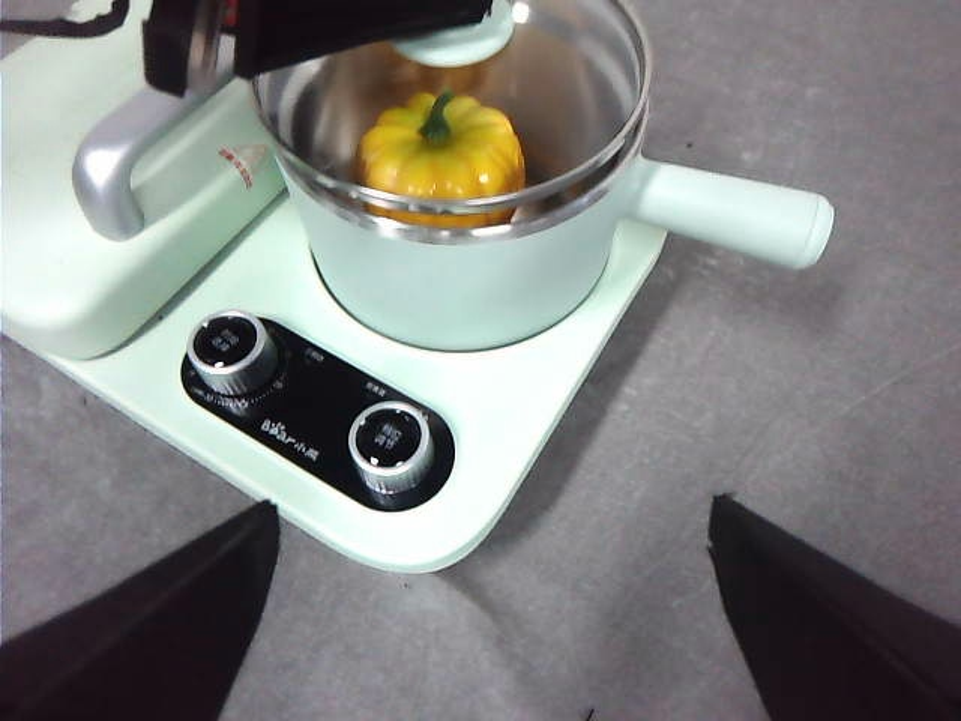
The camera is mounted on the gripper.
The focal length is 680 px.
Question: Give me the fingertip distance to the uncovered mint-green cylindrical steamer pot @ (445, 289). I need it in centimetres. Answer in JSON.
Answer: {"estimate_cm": 16.1}

